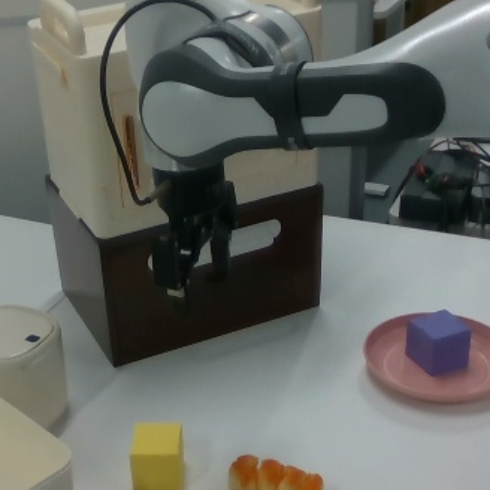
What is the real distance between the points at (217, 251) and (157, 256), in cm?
12.9
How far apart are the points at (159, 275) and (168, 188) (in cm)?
9.2
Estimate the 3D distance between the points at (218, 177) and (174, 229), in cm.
7.1
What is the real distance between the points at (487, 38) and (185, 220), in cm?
38.1
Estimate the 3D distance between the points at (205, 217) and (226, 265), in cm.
9.5
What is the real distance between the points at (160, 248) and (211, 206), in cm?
6.8
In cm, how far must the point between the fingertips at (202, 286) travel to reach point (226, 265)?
4.4
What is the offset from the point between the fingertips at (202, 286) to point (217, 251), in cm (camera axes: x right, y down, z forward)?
1.8, -4.0, 1.8
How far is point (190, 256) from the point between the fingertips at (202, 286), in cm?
7.8
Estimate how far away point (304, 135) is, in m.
0.71
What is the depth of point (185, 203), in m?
0.93
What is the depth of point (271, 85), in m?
0.70
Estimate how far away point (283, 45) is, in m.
0.79
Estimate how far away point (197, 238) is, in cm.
96.0
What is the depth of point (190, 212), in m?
0.94
